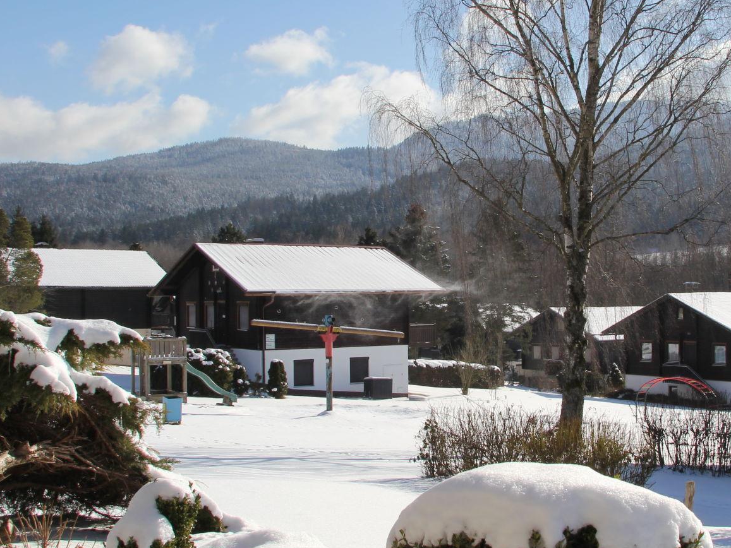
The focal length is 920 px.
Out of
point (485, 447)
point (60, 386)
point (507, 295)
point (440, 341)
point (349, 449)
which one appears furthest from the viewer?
point (440, 341)

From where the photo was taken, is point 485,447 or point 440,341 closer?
point 485,447

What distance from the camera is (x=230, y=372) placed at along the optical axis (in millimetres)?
35378

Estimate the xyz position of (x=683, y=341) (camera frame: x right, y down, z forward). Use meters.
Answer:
(16.54, 3.53, 46.42)

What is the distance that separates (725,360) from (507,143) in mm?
32338

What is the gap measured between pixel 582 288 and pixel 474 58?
4.57 metres

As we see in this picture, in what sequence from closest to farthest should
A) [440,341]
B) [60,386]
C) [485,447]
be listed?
[60,386] → [485,447] → [440,341]

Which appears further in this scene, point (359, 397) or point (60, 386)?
point (359, 397)

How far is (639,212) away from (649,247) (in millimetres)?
2993

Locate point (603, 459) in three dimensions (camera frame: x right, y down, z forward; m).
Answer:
(3.36, 2.62, 12.76)

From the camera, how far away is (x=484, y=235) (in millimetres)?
17541

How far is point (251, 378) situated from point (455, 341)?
21.1 m

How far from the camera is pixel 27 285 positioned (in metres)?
48.5

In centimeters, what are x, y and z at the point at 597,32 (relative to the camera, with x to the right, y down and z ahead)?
(408, -426, 1572)

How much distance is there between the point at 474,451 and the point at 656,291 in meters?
5.51

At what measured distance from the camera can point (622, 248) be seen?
55.1ft

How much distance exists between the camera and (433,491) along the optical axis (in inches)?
152

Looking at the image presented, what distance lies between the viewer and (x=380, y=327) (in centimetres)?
4354

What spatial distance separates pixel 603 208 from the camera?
16112 mm

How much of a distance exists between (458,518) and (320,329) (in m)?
31.3

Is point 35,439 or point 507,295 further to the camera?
point 507,295

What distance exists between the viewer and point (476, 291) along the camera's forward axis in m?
20.1

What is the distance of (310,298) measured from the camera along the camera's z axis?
41.6 meters
